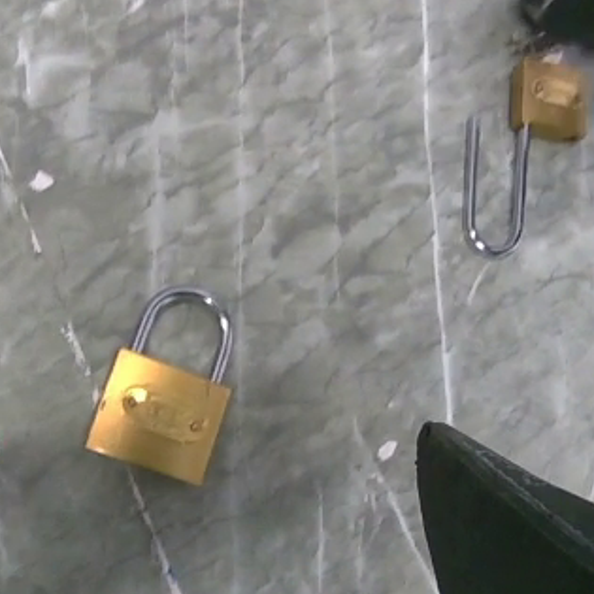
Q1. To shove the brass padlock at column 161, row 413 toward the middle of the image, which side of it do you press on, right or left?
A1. Left.

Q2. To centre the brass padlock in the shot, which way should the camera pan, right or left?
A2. Left.

